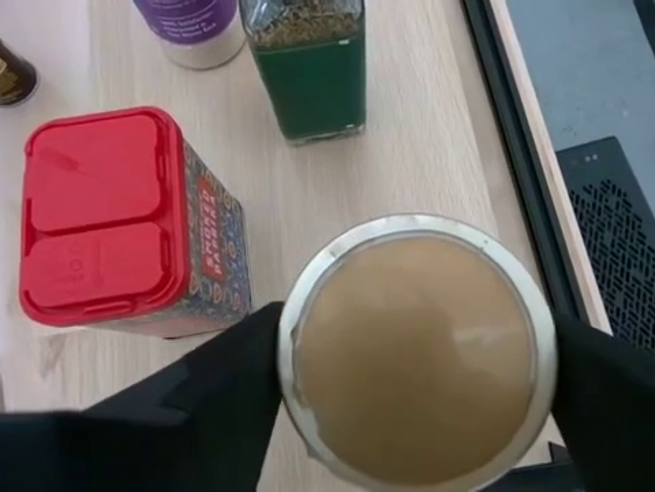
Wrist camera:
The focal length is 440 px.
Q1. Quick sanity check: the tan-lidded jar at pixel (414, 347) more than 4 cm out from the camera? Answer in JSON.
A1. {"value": true}

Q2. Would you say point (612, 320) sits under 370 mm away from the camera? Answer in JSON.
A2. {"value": false}

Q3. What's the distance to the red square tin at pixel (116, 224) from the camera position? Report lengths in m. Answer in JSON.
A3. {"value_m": 0.137}

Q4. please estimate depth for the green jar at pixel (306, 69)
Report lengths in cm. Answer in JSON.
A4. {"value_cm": 16.8}

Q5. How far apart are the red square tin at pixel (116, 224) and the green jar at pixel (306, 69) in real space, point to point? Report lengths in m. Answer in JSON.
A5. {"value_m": 0.087}

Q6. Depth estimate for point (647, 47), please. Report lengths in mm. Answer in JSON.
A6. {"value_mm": 1295}

